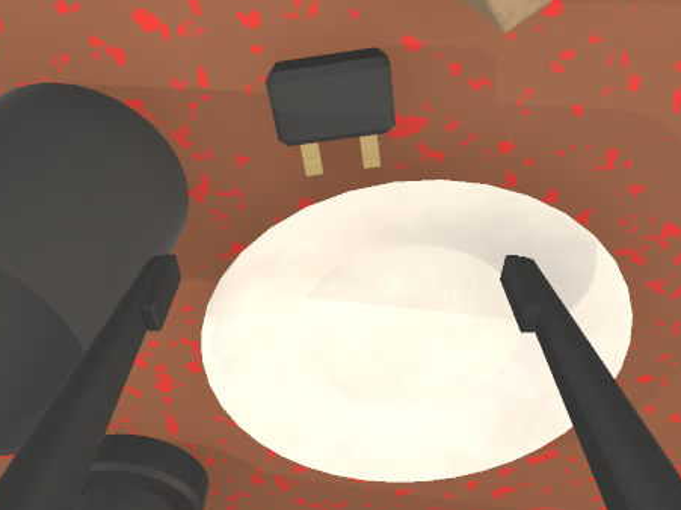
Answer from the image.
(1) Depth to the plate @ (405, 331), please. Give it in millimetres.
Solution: 245 mm.
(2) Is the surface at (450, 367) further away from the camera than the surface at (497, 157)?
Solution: Yes.
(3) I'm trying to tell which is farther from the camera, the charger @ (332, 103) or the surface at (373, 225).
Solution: The surface at (373, 225).
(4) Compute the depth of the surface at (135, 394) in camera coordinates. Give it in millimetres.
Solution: 280 mm.
